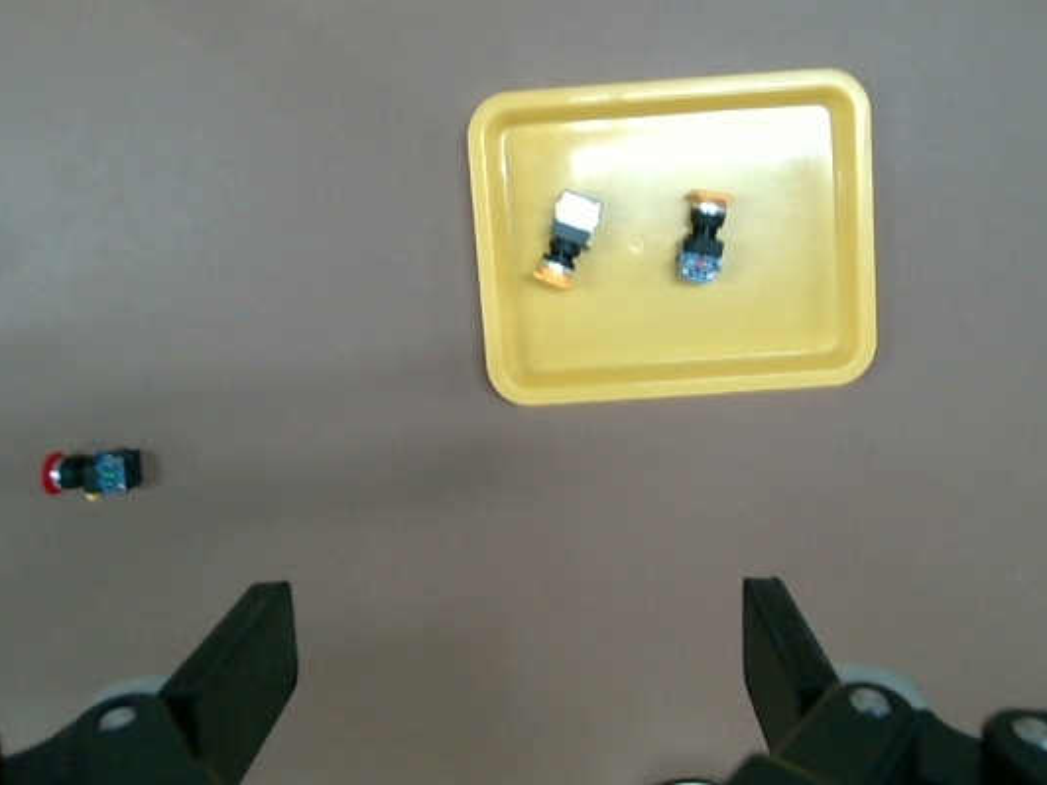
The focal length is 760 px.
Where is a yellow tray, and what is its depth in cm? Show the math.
Pixel: (782, 140)
Edges: (478, 252), (873, 224)
Apparent span = sqrt((873 - 478)^2 + (252 - 224)^2) = 396 px
Actual span: about 33.4 cm
Depth = focal length * actual span / apparent span = 760 * 33.4 / 396 = 64.1 cm
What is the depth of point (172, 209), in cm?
67.8
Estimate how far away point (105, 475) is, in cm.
68.1
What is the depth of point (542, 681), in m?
0.718
